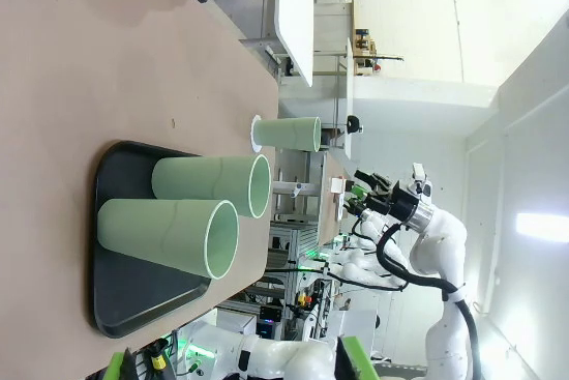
Is the cup at (183, 234)'s width bigger than 100 mm?
No
How far is it from the tray at (132, 291) over to the cup at (183, 234) (millimeters)? A rough figure will do.
199
As seen in the photo, which lies farther from the camera: the cup at (183, 234) or the tray at (132, 291)?
tray
The cup at (183, 234) — how long is it (millimeters)? A rough figure will do.
170
